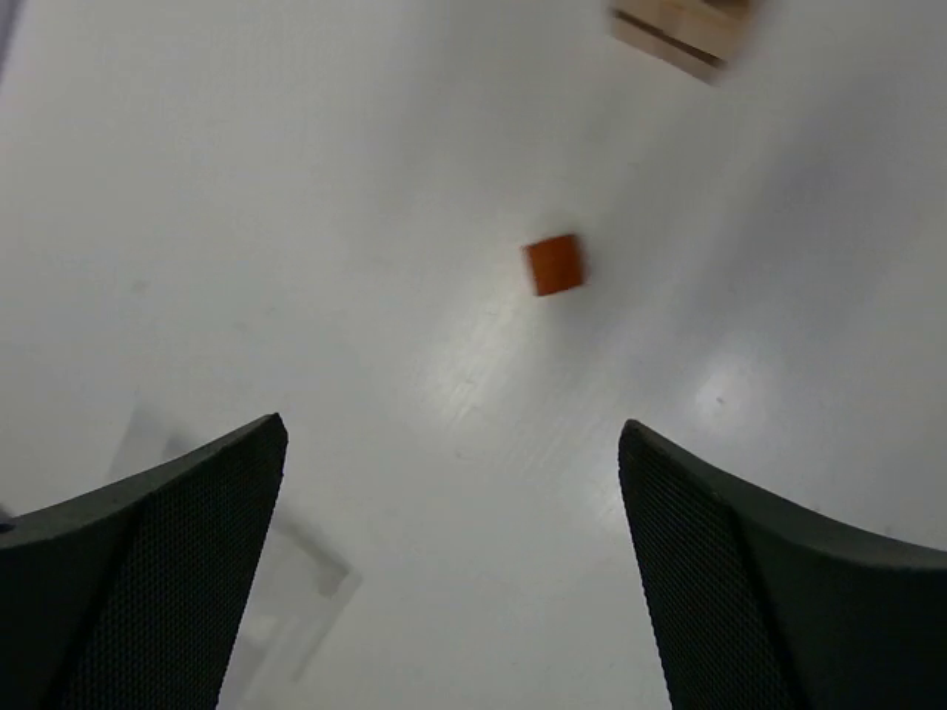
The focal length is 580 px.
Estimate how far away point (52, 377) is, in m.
0.455
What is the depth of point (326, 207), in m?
0.370
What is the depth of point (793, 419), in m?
0.326
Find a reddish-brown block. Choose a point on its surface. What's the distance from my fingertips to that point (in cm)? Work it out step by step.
Where the fingertips would meet: pixel (448, 427), depth ≈ 14.9 cm
Reddish-brown block: pixel (554, 258), depth ≈ 32.7 cm
Forward = object depth − fingertip depth = 32.7 − 14.9 = 17.8 cm
Right of the fingertips ≈ 5.3 cm
Down from the fingertips ≈ -7.4 cm
Distance = √(forward² + right² + down²) = √(17.8² + 5.3² + (-7.4)²) = 20.0 cm
